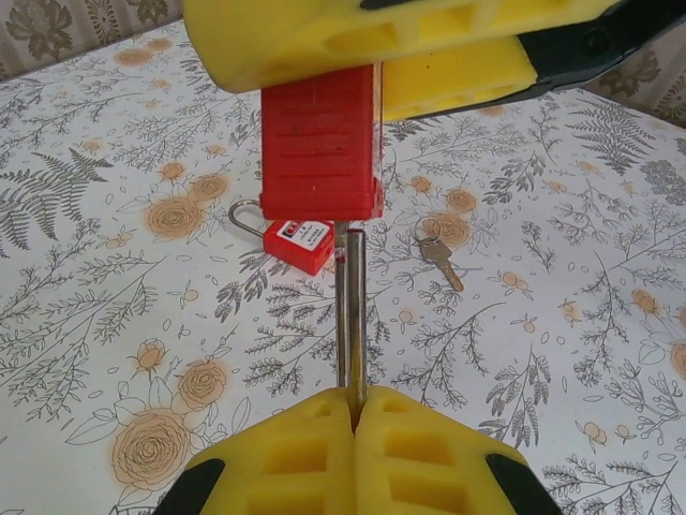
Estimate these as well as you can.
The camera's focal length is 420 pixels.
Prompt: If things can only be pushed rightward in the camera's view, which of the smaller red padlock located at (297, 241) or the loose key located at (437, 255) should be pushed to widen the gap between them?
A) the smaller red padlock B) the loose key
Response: B) the loose key

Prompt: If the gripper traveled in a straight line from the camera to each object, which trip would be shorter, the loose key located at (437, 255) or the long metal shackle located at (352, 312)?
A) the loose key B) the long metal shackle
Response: B) the long metal shackle

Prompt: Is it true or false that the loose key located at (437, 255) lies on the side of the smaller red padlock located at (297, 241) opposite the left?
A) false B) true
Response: B) true

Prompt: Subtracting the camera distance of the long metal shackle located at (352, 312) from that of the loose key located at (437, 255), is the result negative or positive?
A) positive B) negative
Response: A) positive

